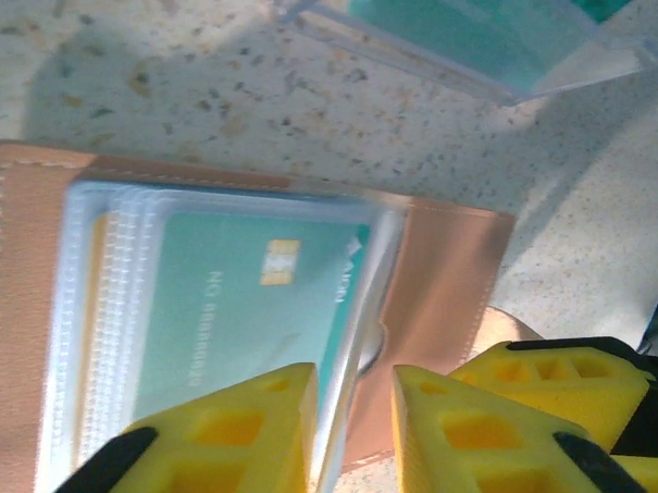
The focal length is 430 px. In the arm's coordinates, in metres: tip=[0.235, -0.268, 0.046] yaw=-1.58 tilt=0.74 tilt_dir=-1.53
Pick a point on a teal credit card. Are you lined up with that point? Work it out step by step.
Teal credit card: at (218, 308)
Spot straight below the gripper: (299, 341)
Error right in the image ≈ -0.019 m
Error up in the image ≈ 0.018 m
Image right, in the arm's axes = (cos(yaw), sin(yaw)) = (cos(-1.58), sin(-1.58)) = (-0.009, -1.000)
Image up, in the arm's axes = (-sin(yaw), cos(yaw)) = (1.000, -0.009)
Move = error right * image right + error up * image up = -0.019 * (-0.009, -1.000) + 0.018 * (1.000, -0.009) = (0.018, 0.019) m
New position = tip + move = (0.235, -0.268) + (0.018, 0.019) = (0.253, -0.249) m
Length of the move = sqrt(0.018^2 + 0.019^2) = 0.026 m
Lined up (within 0.02 m)? 0.026 >= 0.02, so no
